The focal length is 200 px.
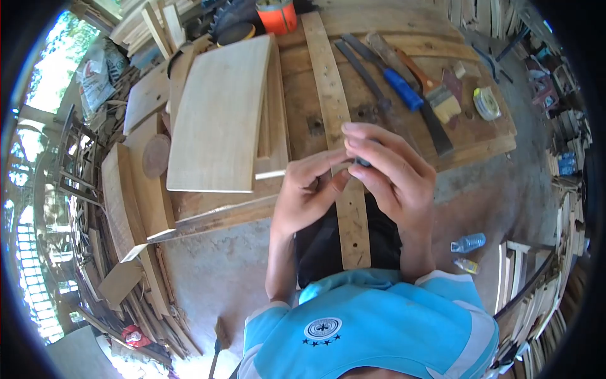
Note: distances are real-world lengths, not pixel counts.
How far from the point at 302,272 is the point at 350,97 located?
34.6 cm

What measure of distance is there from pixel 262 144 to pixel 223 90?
114mm

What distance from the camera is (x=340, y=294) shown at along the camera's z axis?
30.3 centimetres

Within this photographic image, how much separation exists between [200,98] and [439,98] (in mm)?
410

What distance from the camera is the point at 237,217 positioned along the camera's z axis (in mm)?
326

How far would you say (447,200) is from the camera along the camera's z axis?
3.029 feet

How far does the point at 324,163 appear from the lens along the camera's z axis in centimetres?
19.6

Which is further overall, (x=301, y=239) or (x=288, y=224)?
(x=301, y=239)

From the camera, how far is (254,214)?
1.050 feet

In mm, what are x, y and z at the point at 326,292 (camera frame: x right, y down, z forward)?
(47, 184, 327)

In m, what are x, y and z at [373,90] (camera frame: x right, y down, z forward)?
(0.120, -0.169, 0.272)

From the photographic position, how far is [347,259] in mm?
261

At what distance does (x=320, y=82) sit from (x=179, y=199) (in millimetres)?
332

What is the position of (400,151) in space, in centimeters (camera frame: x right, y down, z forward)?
(7.4, -3.1, 12.9)

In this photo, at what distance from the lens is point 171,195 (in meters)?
0.326

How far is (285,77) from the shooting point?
305mm

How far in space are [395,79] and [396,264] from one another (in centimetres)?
33.0

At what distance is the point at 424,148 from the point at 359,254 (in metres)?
0.197

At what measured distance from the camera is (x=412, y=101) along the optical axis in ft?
0.802
